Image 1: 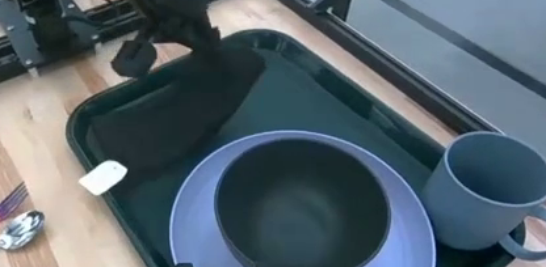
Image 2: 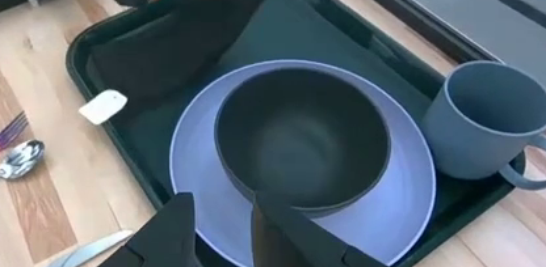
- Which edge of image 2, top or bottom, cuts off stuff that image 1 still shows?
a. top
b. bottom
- a.
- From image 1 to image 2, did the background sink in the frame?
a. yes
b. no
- b.
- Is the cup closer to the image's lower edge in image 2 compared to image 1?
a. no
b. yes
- a.
